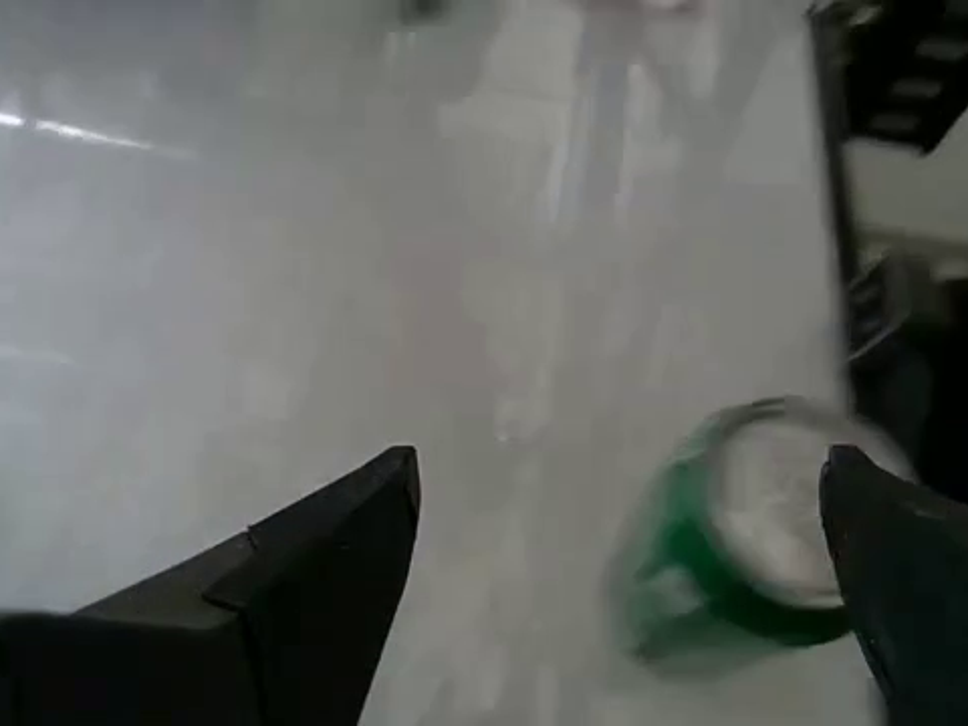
**Question:** Euclidean distance, fingertips → the green can near x=751, y=545 (m)?
**Answer:** 0.061 m

